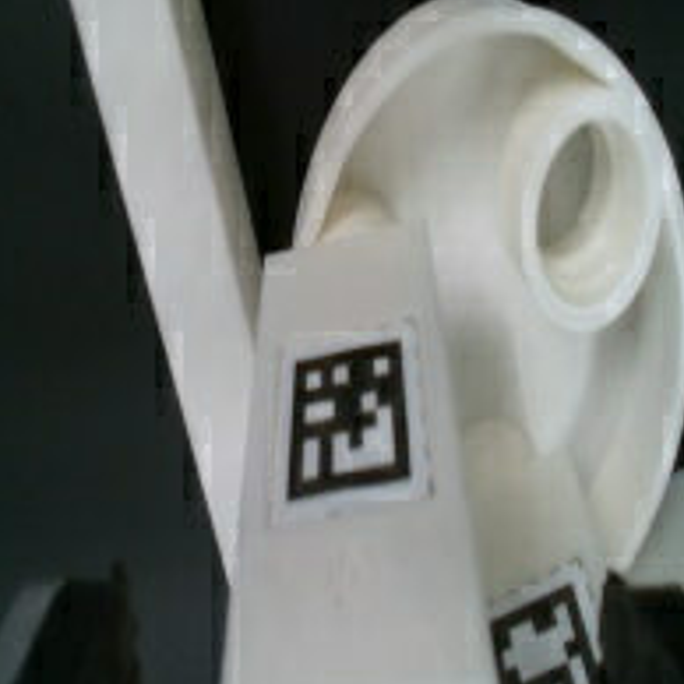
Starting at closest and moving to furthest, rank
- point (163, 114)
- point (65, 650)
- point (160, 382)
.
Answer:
point (65, 650)
point (163, 114)
point (160, 382)

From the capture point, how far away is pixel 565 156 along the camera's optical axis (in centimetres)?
15.5

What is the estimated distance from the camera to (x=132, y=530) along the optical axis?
18.1 centimetres

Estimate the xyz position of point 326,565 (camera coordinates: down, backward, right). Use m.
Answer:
(0.019, -0.084, -0.002)

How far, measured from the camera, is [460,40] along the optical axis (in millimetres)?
130

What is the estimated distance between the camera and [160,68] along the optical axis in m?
0.12

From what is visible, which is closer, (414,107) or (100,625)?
(100,625)

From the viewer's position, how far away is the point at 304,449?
0.317 ft

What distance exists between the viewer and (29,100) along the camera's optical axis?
0.15 meters

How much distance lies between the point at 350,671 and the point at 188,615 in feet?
0.42

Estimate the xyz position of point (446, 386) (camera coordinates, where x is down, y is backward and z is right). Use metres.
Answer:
(0.004, -0.098, 0.018)

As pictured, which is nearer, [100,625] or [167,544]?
[100,625]

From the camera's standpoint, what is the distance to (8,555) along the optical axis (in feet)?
0.59

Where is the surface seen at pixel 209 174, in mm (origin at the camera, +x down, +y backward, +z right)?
(-22, -129, -31)

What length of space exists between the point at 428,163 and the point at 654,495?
0.08m

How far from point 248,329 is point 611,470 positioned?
0.11 meters

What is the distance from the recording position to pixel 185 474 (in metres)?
0.18

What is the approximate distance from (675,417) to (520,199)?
54 millimetres

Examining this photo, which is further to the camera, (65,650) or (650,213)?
(650,213)

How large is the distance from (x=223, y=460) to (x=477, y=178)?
0.267 feet

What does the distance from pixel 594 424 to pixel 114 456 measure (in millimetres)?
147

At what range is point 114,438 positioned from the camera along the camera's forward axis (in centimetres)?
17.4

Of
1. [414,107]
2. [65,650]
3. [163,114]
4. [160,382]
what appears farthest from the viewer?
[160,382]
